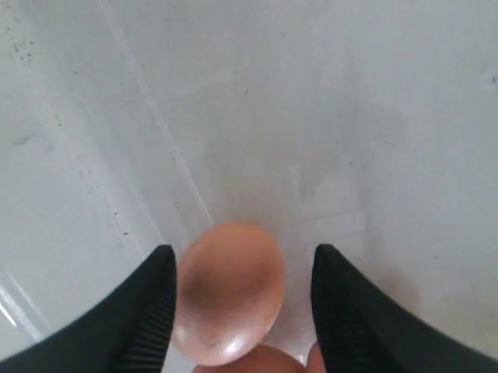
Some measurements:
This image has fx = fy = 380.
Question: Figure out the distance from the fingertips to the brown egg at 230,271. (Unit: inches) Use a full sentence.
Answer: The straight-line distance between the gripper tips and the brown egg at 230,271 is 0.3 inches.

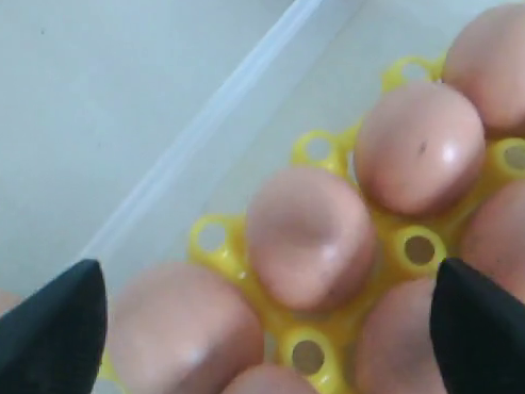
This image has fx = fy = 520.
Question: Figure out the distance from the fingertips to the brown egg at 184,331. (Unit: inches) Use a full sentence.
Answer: The straight-line distance between the gripper tips and the brown egg at 184,331 is 1.7 inches.

